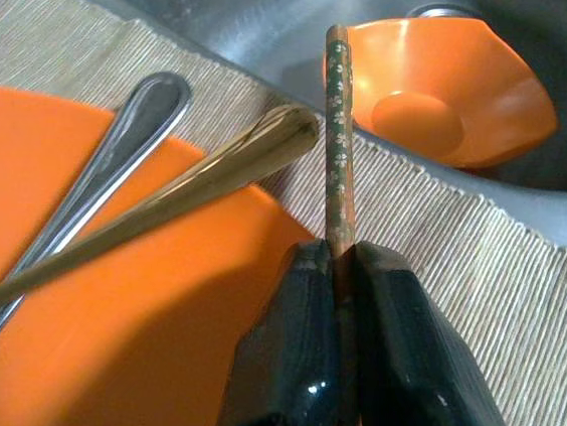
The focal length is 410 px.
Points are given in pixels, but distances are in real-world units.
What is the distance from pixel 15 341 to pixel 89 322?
0.019 meters

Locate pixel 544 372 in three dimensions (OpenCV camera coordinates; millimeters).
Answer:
(72, 44, 109)

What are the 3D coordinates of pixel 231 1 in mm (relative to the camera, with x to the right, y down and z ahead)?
(-48, -196, 385)

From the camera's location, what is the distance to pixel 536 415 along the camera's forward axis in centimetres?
10.4

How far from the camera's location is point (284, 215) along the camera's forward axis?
0.396 feet

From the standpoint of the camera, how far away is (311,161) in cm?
14.0

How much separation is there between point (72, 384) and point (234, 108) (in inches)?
3.97

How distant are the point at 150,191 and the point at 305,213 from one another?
0.160 feet

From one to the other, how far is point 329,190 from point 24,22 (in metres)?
0.151

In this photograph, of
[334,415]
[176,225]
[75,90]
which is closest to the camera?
[334,415]

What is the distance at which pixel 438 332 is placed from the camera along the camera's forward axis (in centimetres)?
6.4

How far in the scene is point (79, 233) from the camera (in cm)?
12.5

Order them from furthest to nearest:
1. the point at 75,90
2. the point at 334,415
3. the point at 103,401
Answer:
the point at 75,90 → the point at 103,401 → the point at 334,415

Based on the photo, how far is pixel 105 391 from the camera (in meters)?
0.103

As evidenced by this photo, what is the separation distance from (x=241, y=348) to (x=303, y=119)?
3.27 inches

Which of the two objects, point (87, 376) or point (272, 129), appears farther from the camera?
point (272, 129)

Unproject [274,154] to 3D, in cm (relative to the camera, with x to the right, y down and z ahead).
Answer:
(-0.3, -1.8, 13.0)

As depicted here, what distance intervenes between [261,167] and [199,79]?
0.055 meters

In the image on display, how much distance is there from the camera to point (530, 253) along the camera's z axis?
12.5 centimetres

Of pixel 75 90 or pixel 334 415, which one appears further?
pixel 75 90

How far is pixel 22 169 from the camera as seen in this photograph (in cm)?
13.6

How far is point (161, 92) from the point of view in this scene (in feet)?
0.493
